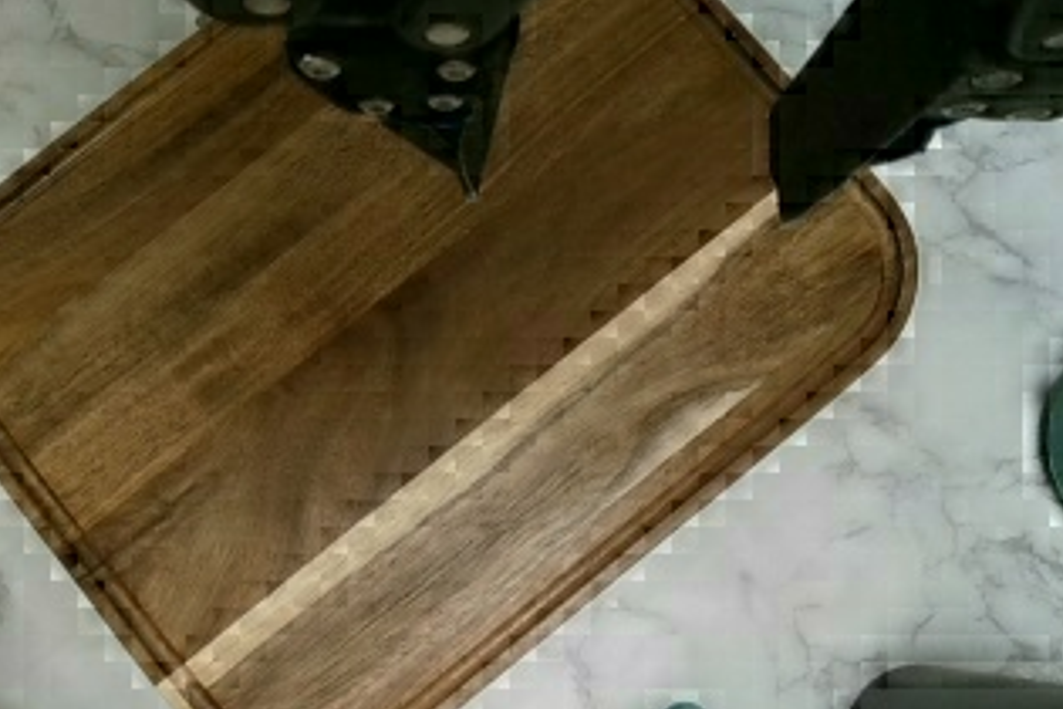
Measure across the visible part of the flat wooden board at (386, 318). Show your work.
True size ≈ 39.8 cm
Opposite edges: (69, 573), (746, 31)
Size in the image = √((746 - 69)² + (573 - 31)²) = 867 px
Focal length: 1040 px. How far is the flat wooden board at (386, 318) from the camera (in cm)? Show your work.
Distance = focal length · true size / size in the image = 1040 · 39.8 / 867 = 47.7 cm
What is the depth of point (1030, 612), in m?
0.46
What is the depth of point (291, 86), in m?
0.49
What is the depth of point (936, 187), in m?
0.49
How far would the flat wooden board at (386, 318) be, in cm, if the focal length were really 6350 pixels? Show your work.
Distance = focal length · true size / size in the image = 6350 · 39.8 / 867 = 291.5 cm
